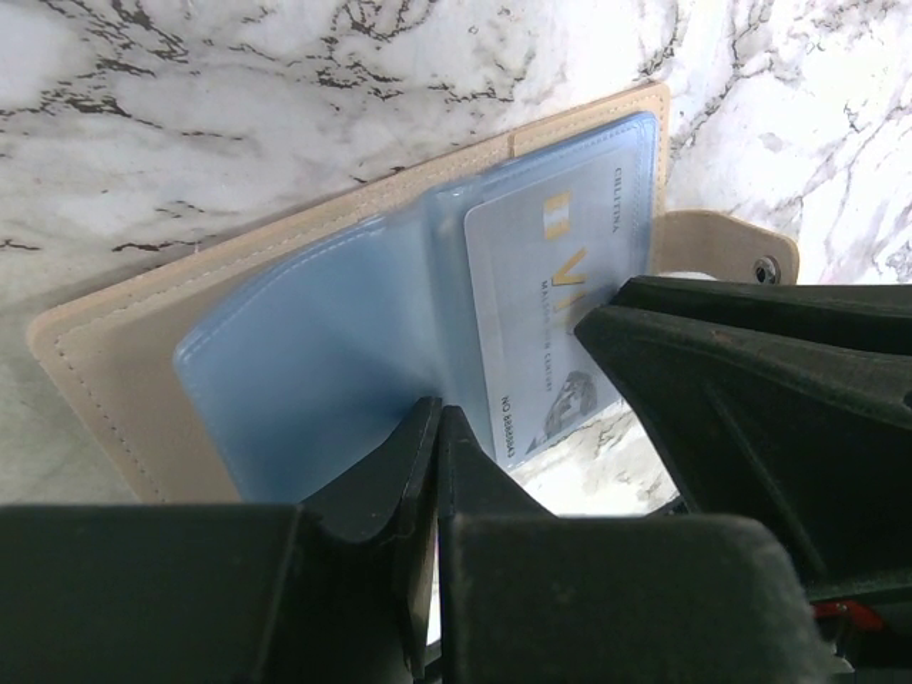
Question: How much distance separates the camera from the pale VIP credit card?
[1] 0.081 m [2] 0.148 m [3] 0.271 m
Answer: 2

Question: How much distance separates the camera from the card holder at [315, 356]?
[1] 0.116 m [2] 0.068 m
Answer: 1

Question: How much distance separates the camera from the beige cover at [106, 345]?
[1] 0.170 m [2] 0.094 m [3] 0.052 m
Answer: 2

Question: Tell me which way, left or right, the TCP should go for the beige cover.
[1] left [2] right
Answer: 1

Question: Gripper pointing at the pale VIP credit card with under 0.02 m of offset from its axis?
[1] No [2] Yes
Answer: 1

